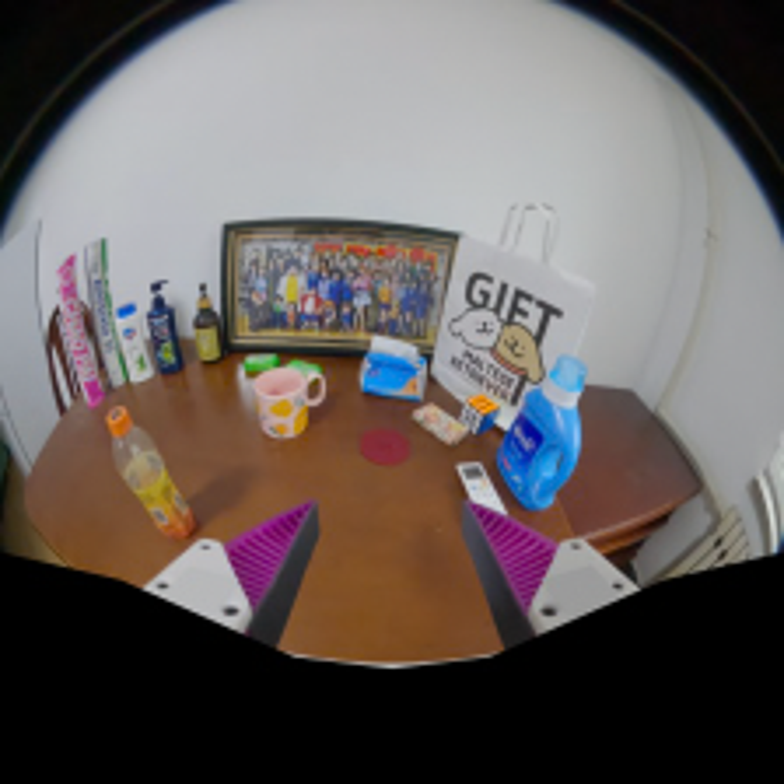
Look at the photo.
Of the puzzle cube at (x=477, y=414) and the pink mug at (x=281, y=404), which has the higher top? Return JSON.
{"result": "pink mug"}
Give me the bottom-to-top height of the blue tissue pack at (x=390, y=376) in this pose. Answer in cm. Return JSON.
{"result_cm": 8.9}
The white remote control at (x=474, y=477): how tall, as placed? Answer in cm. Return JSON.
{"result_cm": 2.0}
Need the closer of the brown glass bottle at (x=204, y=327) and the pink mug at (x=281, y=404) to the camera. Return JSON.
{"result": "pink mug"}
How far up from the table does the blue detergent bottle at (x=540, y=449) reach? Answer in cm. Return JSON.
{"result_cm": 23.2}
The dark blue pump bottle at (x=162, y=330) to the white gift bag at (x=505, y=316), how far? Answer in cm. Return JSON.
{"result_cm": 77.0}
